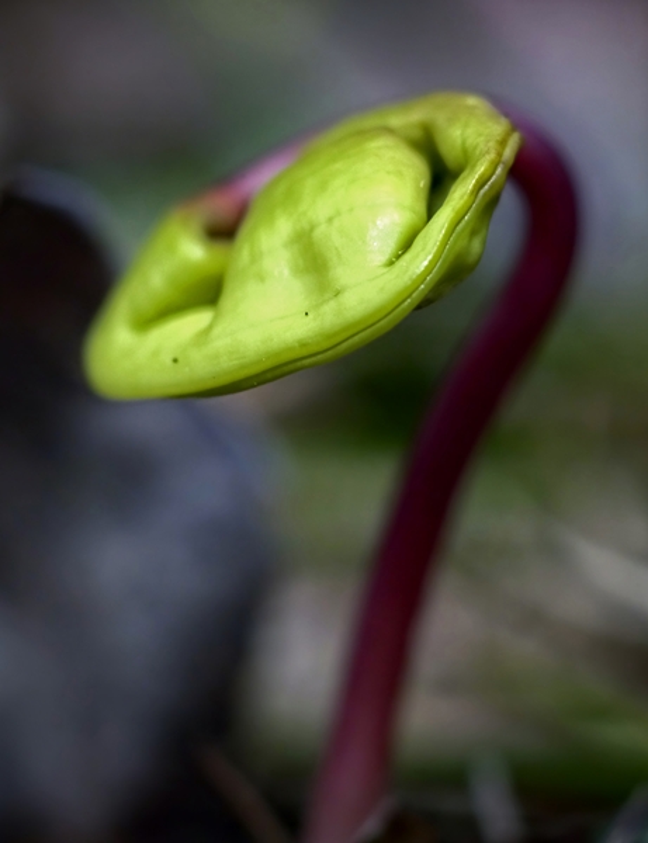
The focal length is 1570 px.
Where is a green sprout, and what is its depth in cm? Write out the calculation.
Pixel: (309, 255)
Opposite edges: (94, 381), (516, 132)
Size in pixels = sqrt((516 - 94)^2 + (381 - 132)^2) = 490 px
True size ≈ 1.5 cm
Depth = focal length * true size / size in pixels = 1570 * 1.5 / 490 = 4.8 cm
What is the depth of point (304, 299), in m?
0.047
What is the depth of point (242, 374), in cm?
4.7
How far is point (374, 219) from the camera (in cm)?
4.6
